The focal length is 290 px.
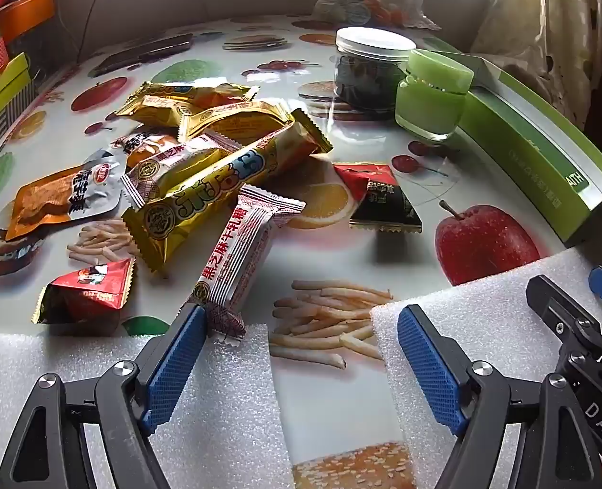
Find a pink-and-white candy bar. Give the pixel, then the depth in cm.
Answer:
[240,255], 12.0 cm

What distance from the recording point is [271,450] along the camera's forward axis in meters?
0.091

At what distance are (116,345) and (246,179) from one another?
0.108m

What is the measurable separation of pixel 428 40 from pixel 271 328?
55.1 cm

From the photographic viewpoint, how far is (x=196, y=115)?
0.652 ft

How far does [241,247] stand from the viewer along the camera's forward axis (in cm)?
12.2

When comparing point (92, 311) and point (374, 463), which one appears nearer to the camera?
point (374, 463)

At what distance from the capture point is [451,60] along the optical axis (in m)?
0.176

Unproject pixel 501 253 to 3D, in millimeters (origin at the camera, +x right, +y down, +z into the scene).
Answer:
(122, 7, 149)

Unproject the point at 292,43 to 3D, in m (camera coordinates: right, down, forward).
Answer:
(-0.012, -0.281, 0.340)

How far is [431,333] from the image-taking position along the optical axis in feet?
0.298

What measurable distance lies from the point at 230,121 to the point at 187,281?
4.45 inches

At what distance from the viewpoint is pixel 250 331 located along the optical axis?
0.119 metres

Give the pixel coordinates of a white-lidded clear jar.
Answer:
[368,69]

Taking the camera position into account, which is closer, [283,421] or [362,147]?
[283,421]

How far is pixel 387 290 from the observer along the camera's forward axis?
0.136 m

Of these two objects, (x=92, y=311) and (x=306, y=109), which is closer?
(x=92, y=311)

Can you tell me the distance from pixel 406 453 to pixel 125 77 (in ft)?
1.490

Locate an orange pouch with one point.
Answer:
[59, 197]

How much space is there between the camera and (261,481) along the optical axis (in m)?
0.083
